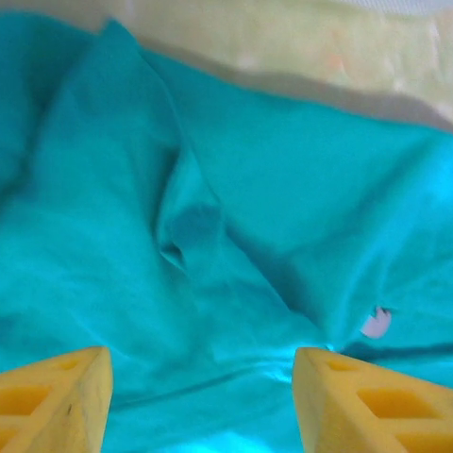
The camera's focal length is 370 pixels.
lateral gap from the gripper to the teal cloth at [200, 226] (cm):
left 0.1
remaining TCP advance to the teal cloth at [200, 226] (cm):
7.5
